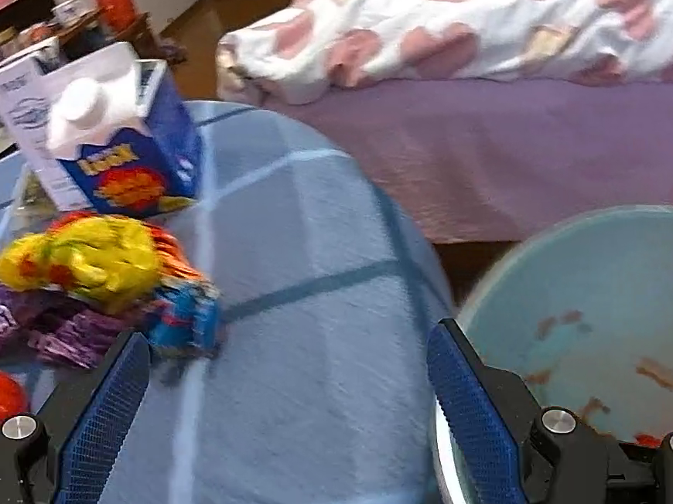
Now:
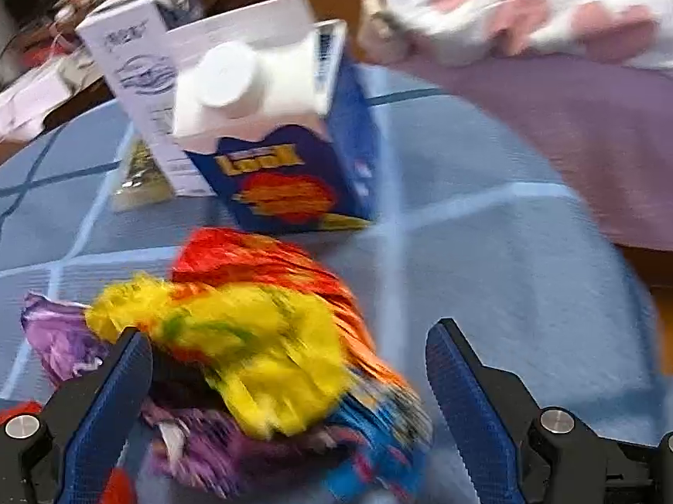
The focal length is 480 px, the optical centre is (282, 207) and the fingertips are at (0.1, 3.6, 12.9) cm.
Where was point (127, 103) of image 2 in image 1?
[18, 137]
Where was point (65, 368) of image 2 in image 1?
out of view
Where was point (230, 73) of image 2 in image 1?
[81, 97]
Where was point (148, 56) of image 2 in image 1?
[32, 98]
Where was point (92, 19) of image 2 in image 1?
out of view
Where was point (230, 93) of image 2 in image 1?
[81, 109]
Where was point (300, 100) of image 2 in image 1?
[127, 110]
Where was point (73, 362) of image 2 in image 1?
out of view
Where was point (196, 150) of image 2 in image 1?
[65, 157]
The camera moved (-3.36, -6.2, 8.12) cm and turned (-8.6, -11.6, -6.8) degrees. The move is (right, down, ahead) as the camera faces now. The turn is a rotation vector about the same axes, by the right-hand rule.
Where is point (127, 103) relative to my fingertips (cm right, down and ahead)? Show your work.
In image 1: (18, 137)
Lens distortion: too large to triangulate
Estimated depth ≈ 25.5 cm
Right of the camera ≈ -8.7 cm
Down from the camera ≈ -5.8 cm
Offset = (right, down, depth) - fingertips = (-8.7, -5.8, 25.5) - (0.1, 3.6, 12.9) = (-8.8, -9.4, 12.6) cm
Would the fingertips close on that exact spot? no
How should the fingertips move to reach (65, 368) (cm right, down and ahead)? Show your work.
In image 1: out of view, so can't triangulate
Estimated depth ≈ 18.7 cm
Right of the camera ≈ -9.6 cm
Down from the camera ≈ 7.1 cm
Offset = (right, down, depth) - fingertips = (-9.6, 7.1, 18.7) - (0.1, 3.6, 12.9) = (-9.7, 3.5, 5.8) cm
Would the fingertips close on that exact spot? no
